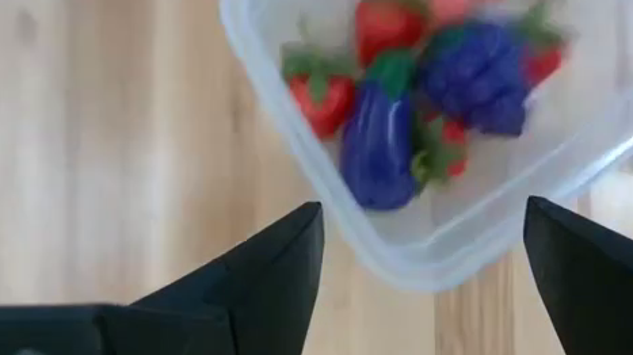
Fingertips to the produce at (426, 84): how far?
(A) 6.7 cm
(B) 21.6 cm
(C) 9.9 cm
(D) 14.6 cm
C
